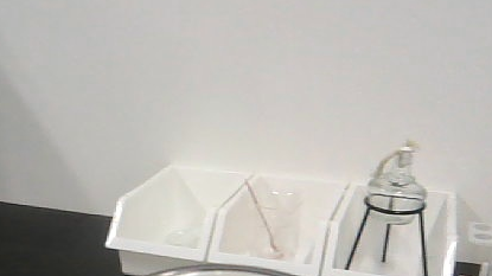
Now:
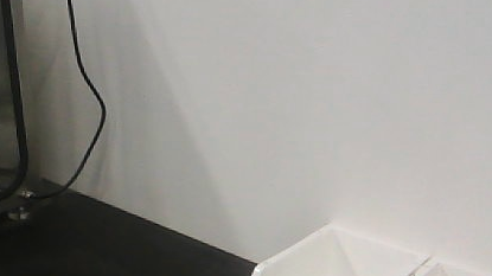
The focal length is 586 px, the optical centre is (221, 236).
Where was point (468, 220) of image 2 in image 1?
[275, 136]
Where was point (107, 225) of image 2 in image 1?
out of view
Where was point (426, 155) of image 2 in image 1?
[235, 90]
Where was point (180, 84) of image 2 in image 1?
[7, 61]
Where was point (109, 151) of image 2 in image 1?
out of view
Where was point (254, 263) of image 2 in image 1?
[107, 216]
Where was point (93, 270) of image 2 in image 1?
out of view
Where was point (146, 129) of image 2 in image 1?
out of view
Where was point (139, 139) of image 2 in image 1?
out of view
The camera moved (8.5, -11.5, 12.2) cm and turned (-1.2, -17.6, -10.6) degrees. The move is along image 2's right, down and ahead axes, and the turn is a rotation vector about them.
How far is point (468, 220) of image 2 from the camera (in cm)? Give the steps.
Same point in image 1: (275, 136)
Lens distortion: small
Corrected for the turn = (275, 136) rotated by (1.2, 17.6, 10.6) degrees = (489, 145)
Disparity in y = 145 − 220 = -75 px
Pixels from centre = 145 − 236 = -91 px
Depth = (focal length × move down − pixels from centre × move ahead) ÷ disparity = (586 × (-11.5) − (-91) × 12.2) ÷ (-75) = (-6739 − (-1110.2)) ÷ (-75) = -5628.8 ÷ (-75) = 75.1 cm
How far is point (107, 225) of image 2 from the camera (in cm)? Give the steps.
Same point in image 1: out of view, so can't triangulate
Depth ≈ 111.0 cm
